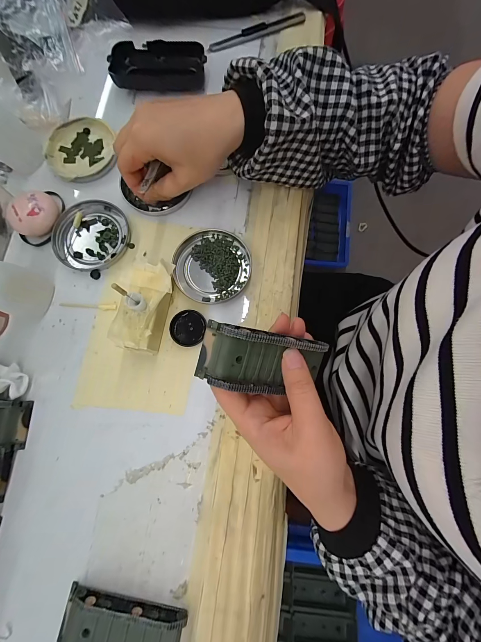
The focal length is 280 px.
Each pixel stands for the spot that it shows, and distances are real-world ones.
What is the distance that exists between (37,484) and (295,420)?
9.41 inches

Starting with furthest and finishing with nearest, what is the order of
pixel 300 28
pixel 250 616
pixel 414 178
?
pixel 300 28
pixel 414 178
pixel 250 616

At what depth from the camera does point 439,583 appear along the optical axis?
20.7 centimetres

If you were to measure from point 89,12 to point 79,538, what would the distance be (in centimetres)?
60.1

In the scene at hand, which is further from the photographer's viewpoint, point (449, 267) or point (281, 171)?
point (281, 171)

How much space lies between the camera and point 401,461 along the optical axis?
18.4cm

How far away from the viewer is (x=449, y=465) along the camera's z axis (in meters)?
0.160

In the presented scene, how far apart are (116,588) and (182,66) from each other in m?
0.550

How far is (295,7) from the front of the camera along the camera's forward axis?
36.1cm

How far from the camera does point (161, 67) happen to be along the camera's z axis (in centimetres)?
34.1

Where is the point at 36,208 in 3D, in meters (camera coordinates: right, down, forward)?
(-0.207, -0.114, 0.280)

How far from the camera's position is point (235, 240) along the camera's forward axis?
29.1cm

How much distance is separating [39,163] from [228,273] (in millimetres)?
253

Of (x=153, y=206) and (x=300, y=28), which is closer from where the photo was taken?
(x=153, y=206)

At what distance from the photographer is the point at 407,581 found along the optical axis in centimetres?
19.2

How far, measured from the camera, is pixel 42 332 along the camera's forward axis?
0.276 m

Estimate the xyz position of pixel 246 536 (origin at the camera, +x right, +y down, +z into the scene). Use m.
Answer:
(0.005, 0.180, 0.231)

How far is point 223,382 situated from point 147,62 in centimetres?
40.1

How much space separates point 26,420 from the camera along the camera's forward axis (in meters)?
0.257

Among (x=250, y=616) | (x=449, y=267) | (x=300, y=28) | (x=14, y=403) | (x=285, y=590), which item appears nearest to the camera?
(x=449, y=267)

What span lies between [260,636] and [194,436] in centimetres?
16.0

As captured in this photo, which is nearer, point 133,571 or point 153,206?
point 133,571

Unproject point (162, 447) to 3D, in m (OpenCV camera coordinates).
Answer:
(-0.071, 0.116, 0.253)
